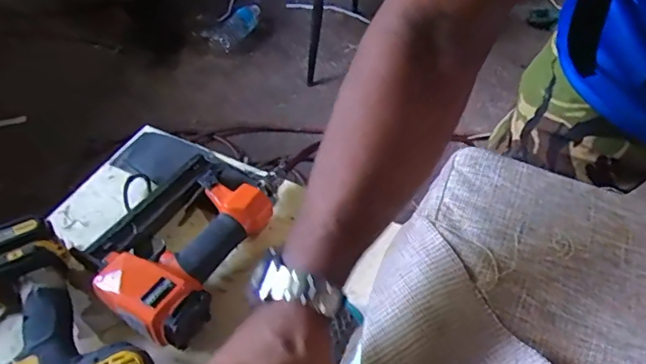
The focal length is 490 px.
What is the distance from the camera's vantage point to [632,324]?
15.45 inches

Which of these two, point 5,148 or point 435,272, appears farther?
point 5,148

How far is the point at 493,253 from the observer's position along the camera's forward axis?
437mm

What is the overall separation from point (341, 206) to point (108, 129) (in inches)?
49.43

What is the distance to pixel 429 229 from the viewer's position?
45.4 centimetres

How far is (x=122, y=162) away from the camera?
2.121 ft

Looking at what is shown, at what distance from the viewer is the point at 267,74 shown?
4.782 ft

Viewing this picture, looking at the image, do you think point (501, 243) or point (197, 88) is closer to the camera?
point (501, 243)

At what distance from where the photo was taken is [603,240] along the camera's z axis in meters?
0.451

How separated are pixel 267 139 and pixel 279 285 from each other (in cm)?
104.0

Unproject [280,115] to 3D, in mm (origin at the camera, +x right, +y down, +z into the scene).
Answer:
(-119, -187, 1385)

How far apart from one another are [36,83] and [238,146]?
60.0 centimetres

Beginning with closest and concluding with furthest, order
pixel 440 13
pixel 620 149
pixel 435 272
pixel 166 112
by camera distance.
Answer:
pixel 440 13, pixel 435 272, pixel 620 149, pixel 166 112

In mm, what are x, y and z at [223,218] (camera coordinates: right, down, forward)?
(-112, 41, 549)

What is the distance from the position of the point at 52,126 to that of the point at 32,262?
38.05 inches

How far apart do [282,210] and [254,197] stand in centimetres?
6.6

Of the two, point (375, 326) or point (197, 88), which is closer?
point (375, 326)

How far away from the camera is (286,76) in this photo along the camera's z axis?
1.460 m

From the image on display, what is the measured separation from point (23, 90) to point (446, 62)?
4.645 ft

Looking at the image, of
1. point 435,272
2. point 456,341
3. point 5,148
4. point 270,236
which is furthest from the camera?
point 5,148

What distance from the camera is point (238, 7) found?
1674 millimetres

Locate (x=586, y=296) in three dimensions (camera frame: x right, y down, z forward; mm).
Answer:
(222, 97, 408)

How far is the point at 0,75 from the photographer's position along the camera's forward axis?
1340 mm
